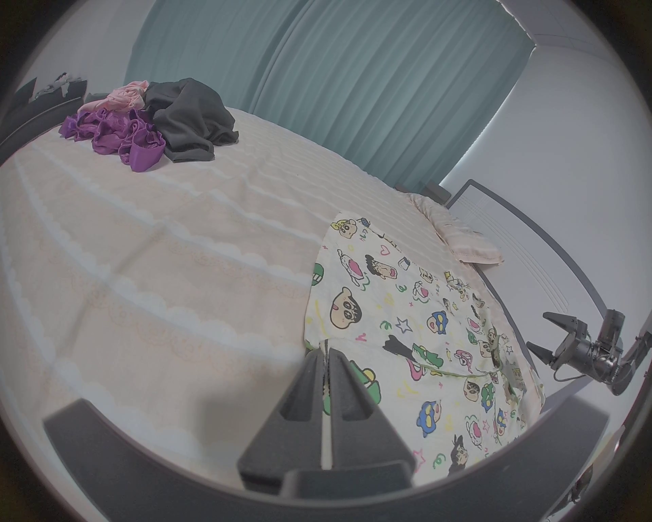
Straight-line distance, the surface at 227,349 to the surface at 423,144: 1.784 m.
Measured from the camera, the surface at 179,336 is 0.092 m away.
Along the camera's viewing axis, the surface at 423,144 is 1.210 m out.
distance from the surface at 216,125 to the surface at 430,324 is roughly 0.550 m
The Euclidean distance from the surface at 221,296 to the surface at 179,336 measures 0.045 m.
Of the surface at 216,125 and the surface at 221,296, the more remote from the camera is the surface at 216,125.
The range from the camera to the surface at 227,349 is 0.105 m.
